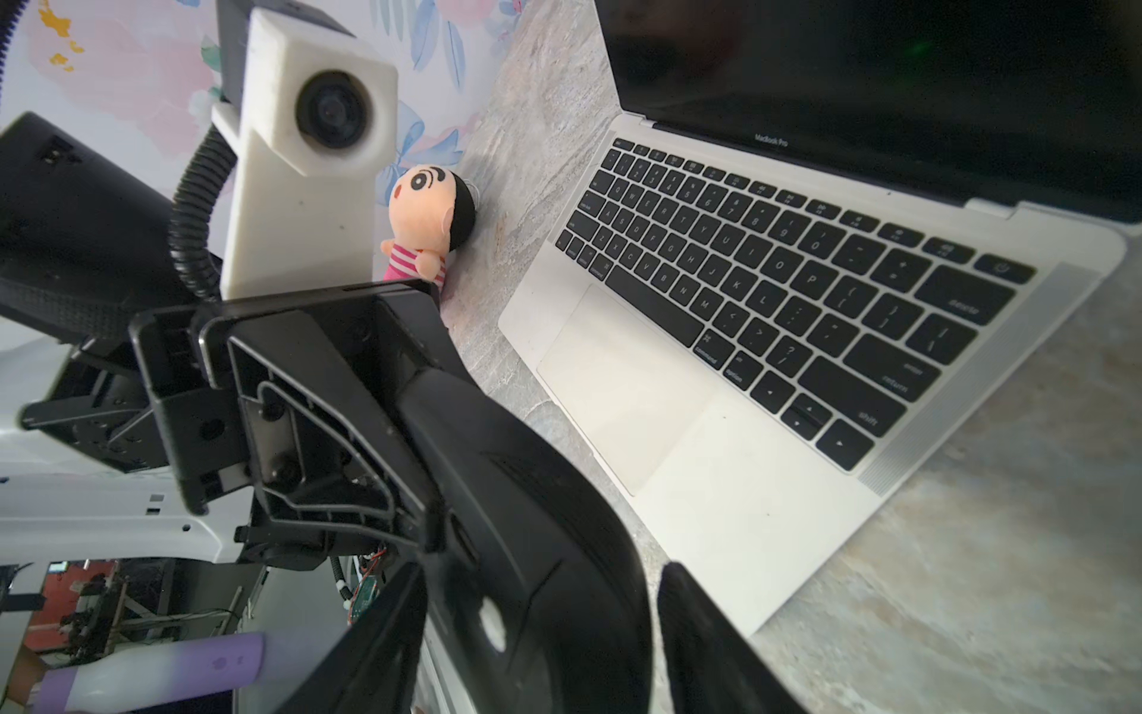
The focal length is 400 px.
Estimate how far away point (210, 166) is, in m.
0.13
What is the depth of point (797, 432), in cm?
20.3
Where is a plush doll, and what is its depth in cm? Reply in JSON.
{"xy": [430, 202], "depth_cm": 46.3}
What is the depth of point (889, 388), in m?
0.18
